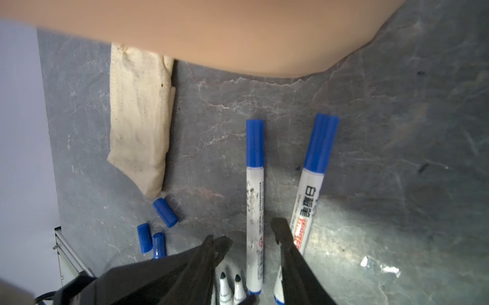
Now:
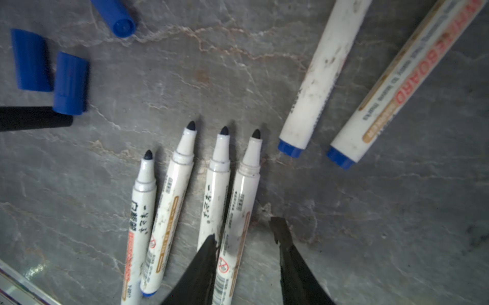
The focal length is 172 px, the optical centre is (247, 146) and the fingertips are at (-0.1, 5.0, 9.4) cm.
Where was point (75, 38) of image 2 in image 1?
[158, 223]
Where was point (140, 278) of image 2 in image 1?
out of view
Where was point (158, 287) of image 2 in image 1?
out of view
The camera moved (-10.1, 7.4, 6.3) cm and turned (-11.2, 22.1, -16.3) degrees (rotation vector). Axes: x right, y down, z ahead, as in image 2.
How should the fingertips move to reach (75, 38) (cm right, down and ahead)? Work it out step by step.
In image 1: (158, 223)
Lens distortion: small, but non-square pixels can throw off triangulation
Depth ≈ 11.0 cm
Right of the camera ≈ -11.1 cm
Down from the camera ≈ -6.5 cm
From the fingertips = (right, down, depth) - fingertips = (-11.1, -6.5, 11.0) - (-0.1, 5.0, 9.4) = (-11.0, -11.5, 1.6) cm
Would the fingertips close on that exact spot? no
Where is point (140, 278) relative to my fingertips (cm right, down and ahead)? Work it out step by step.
In image 1: out of view, so can't triangulate
Depth ≈ 12.6 cm
Right of the camera ≈ -7.9 cm
Down from the camera ≈ 9.1 cm
From the fingertips = (right, down, depth) - fingertips = (-7.9, 9.1, 12.6) - (-0.1, 5.0, 9.4) = (-7.8, 4.1, 3.2) cm
Would the fingertips close on that exact spot? no
